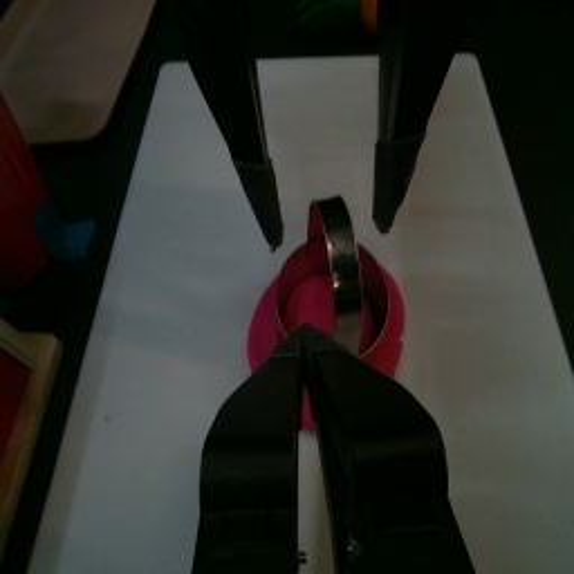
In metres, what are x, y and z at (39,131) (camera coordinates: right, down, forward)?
(-0.205, -0.098, 0.283)

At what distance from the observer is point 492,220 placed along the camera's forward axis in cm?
23.4

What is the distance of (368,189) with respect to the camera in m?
0.247

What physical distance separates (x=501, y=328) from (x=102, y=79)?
347mm

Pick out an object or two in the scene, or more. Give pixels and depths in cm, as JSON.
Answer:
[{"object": "white board", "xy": [180, 270], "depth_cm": 22.8}]

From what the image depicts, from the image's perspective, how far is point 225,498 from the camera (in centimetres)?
6.3

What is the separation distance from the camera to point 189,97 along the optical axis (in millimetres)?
290

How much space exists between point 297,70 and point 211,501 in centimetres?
29.0

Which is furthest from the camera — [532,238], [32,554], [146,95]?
[146,95]

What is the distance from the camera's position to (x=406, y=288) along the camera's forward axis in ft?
0.713

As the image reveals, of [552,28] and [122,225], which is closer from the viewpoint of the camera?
[122,225]

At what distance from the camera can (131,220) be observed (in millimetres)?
245

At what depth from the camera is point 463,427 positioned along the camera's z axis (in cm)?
18.5

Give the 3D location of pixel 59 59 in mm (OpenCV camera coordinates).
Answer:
(-214, -162, 321)

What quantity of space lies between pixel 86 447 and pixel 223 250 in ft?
0.380

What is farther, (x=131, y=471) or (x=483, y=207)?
(x=483, y=207)

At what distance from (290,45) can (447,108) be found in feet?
0.466

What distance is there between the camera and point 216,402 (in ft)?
0.642
